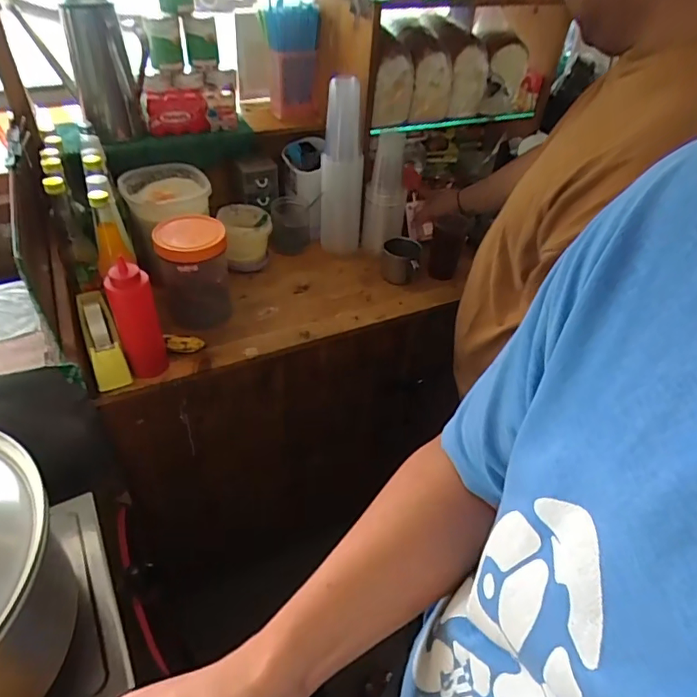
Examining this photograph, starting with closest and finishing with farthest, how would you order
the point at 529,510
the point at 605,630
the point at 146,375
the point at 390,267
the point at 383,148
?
1. the point at 605,630
2. the point at 529,510
3. the point at 146,375
4. the point at 383,148
5. the point at 390,267

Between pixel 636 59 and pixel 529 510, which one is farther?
pixel 636 59

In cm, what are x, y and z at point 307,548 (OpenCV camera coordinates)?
(-9.9, 48.2, 124.7)

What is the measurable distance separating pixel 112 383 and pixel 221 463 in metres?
0.312

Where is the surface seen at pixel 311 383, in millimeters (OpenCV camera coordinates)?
(-76, 72, 1052)

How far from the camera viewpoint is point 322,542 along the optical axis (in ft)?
4.144

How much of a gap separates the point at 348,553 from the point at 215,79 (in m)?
1.127

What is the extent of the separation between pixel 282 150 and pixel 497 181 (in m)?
0.546

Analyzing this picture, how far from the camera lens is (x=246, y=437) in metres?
1.068

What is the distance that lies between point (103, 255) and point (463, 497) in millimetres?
738

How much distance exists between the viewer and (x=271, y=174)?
3.828 ft

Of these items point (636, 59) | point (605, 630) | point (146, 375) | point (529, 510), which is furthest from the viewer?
point (146, 375)

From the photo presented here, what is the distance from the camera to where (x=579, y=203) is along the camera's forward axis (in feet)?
1.705

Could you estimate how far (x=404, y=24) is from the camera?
40.76 inches

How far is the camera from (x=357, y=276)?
1.133 m

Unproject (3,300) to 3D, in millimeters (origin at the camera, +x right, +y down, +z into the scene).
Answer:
(-783, -108, 1163)

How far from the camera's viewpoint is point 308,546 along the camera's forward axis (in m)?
1.246

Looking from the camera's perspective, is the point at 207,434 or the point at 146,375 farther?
the point at 207,434

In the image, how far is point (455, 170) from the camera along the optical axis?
134.4 cm

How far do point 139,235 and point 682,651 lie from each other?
1.083 meters

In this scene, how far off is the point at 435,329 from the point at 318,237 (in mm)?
372

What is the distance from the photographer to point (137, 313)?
2.709 ft

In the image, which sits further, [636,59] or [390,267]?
[390,267]
